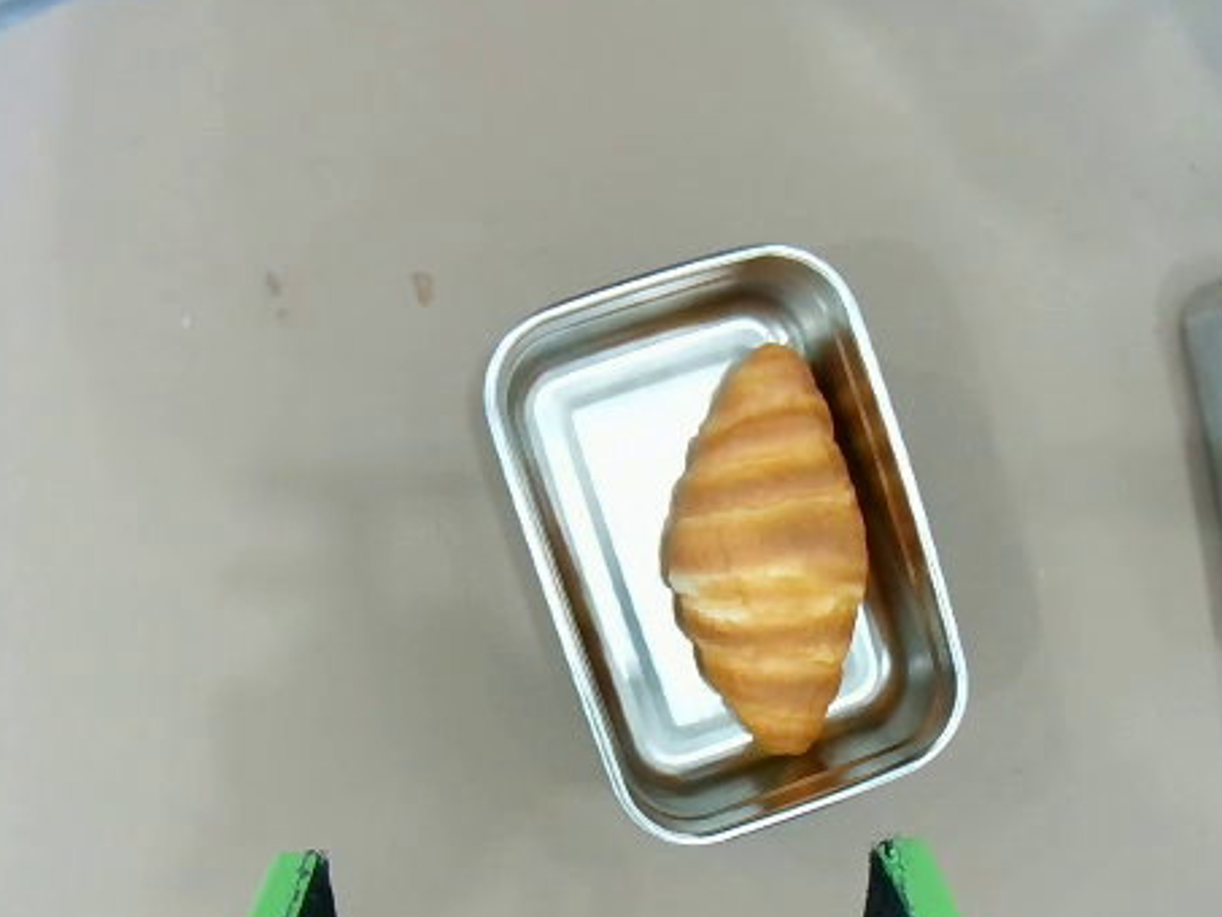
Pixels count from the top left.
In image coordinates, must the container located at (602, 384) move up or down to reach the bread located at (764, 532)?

down

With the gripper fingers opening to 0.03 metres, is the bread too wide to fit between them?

yes

